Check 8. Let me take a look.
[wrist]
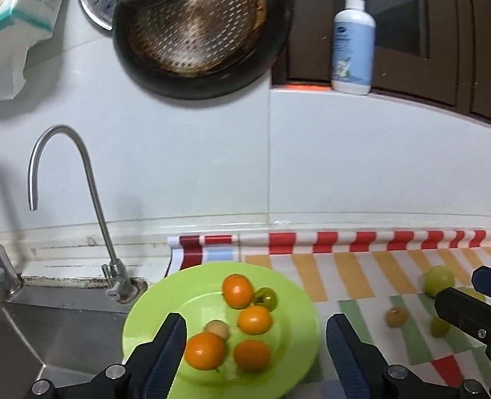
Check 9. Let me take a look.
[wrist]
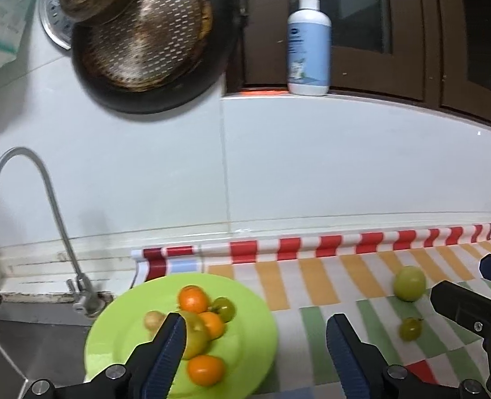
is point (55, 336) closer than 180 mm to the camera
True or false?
False
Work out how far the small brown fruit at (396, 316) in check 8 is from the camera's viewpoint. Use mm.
It's about 267 mm away.
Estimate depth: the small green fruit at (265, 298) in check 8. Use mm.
About 299 mm.
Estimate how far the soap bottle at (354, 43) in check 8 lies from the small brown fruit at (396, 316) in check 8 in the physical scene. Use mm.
367 mm
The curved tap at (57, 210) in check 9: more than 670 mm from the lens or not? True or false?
False
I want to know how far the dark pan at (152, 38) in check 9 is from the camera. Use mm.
Roughly 274 mm from the viewpoint.
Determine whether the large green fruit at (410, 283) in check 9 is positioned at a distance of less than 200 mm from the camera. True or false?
False
